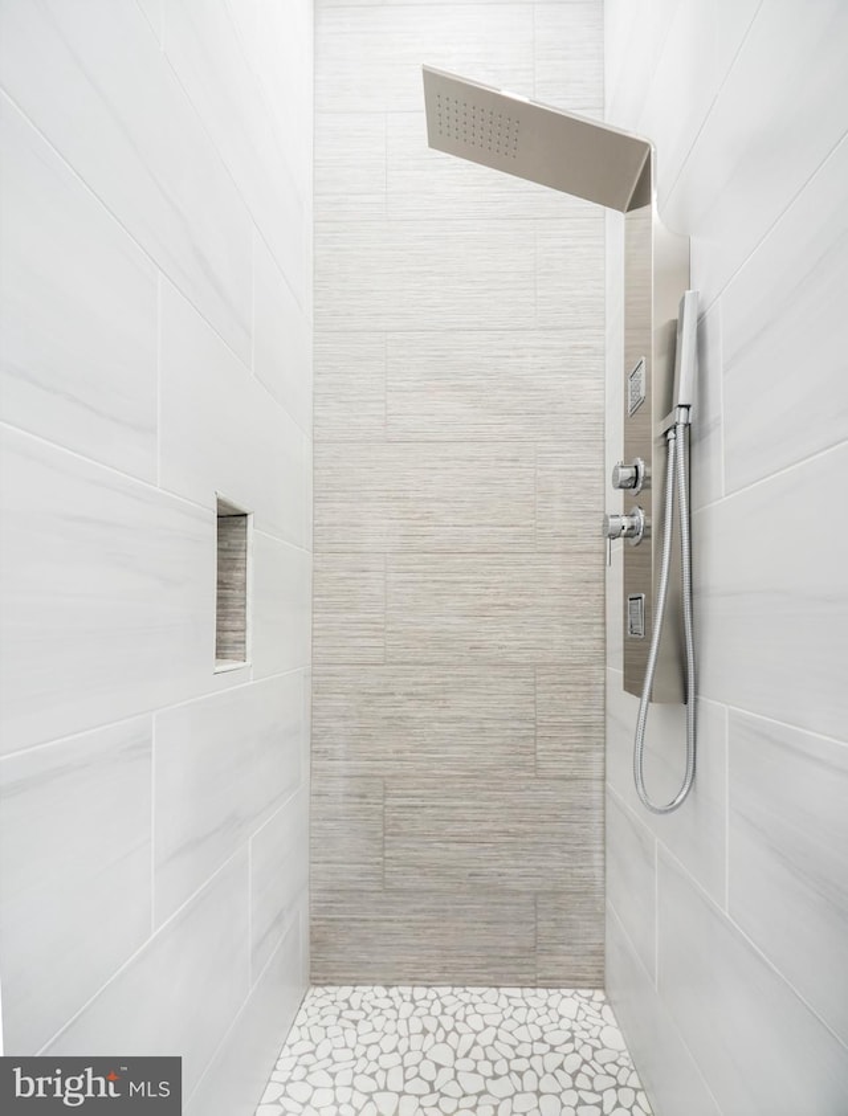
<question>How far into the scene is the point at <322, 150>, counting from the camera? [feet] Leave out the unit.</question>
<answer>8.6</answer>
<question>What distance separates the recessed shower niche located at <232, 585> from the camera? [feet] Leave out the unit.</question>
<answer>6.5</answer>
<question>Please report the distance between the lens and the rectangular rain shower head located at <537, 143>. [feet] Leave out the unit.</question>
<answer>6.6</answer>
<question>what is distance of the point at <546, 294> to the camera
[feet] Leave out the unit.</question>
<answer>8.5</answer>
